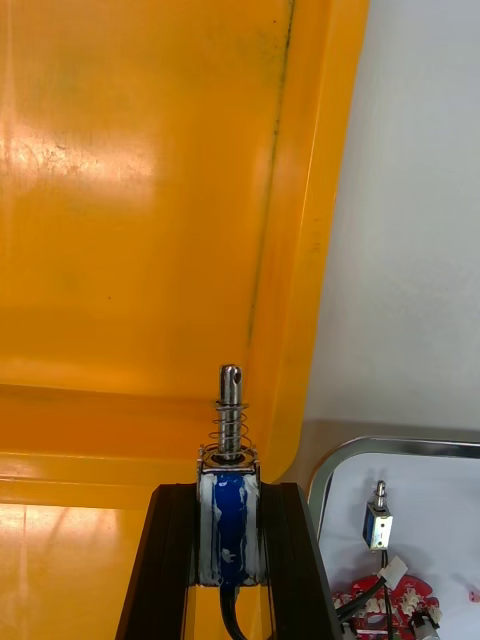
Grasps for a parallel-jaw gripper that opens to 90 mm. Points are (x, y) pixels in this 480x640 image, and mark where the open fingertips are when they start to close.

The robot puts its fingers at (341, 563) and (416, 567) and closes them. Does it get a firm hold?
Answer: No

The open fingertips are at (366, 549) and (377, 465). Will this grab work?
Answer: Yes

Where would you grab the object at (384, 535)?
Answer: [[353, 508], [398, 508]]

